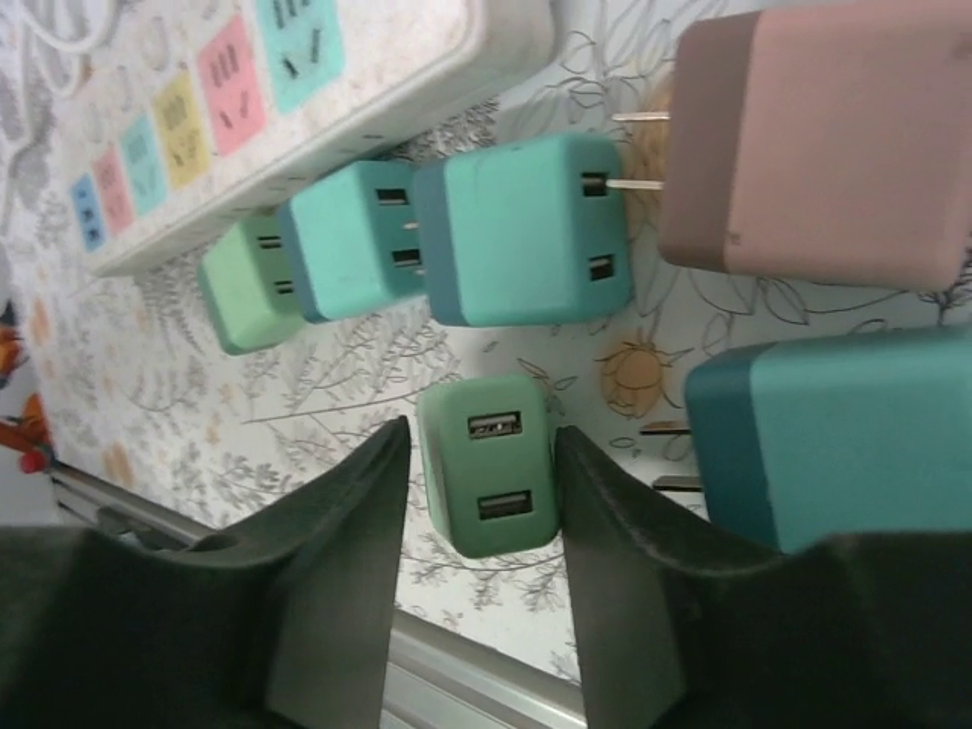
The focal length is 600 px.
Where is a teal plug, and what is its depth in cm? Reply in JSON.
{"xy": [483, 433], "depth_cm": 13.3}
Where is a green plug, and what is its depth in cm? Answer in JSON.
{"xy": [245, 277], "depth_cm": 21.5}
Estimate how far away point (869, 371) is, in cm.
9.1
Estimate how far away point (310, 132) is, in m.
0.163
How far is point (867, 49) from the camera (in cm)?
8.2
